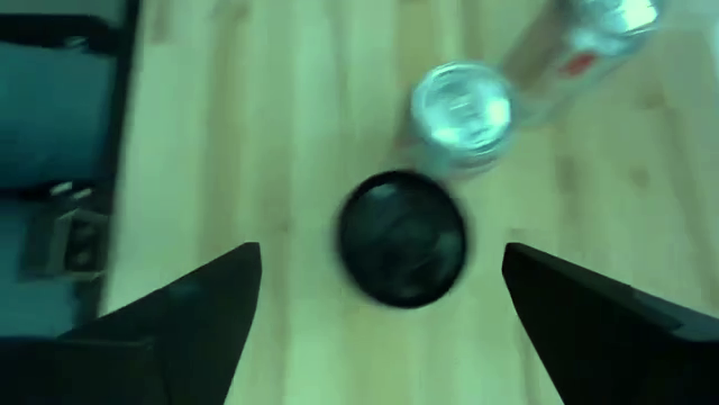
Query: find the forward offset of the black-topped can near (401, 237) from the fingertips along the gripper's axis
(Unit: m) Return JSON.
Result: {"estimate_m": 0.030}
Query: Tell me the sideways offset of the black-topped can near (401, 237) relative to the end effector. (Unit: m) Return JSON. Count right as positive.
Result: {"right_m": 0.006}
